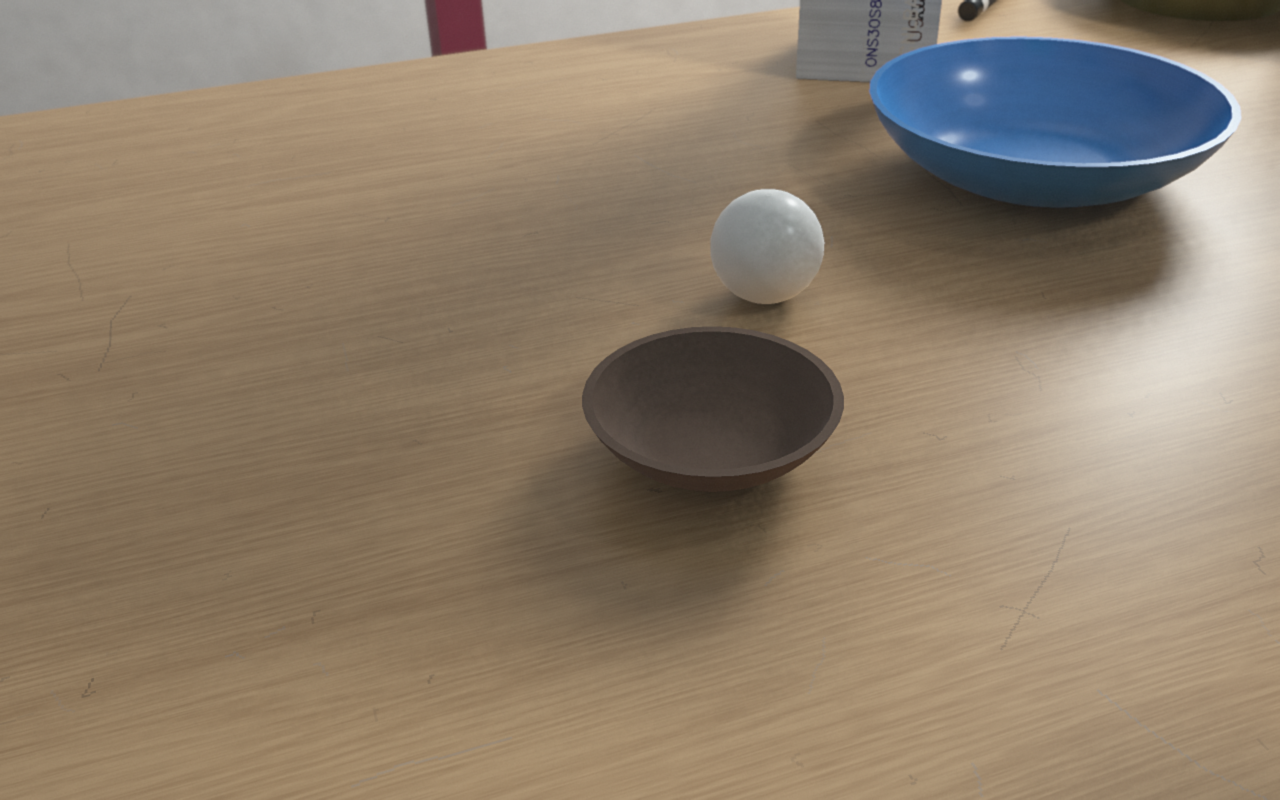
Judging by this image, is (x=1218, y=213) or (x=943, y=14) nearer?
(x=1218, y=213)

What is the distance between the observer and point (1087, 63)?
53.6cm

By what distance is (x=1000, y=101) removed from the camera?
0.54m

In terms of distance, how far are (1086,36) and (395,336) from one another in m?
0.44

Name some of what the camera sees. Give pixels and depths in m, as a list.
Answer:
- bowl (712, 406): 0.364 m

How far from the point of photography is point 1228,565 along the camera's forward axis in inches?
12.07

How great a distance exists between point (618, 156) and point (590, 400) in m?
0.22

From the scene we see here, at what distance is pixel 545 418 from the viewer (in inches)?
14.51

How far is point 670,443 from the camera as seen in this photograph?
349 millimetres

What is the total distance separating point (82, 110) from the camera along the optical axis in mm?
597

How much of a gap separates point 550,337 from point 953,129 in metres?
0.23

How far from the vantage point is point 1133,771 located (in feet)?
0.84

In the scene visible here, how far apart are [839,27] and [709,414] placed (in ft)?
1.00

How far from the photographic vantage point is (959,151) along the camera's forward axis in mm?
444

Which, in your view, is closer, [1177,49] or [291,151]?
[291,151]

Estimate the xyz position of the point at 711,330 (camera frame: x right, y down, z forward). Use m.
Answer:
(0.022, -0.022, 0.371)

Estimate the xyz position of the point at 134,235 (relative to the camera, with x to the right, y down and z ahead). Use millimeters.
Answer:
(-206, -67, 480)
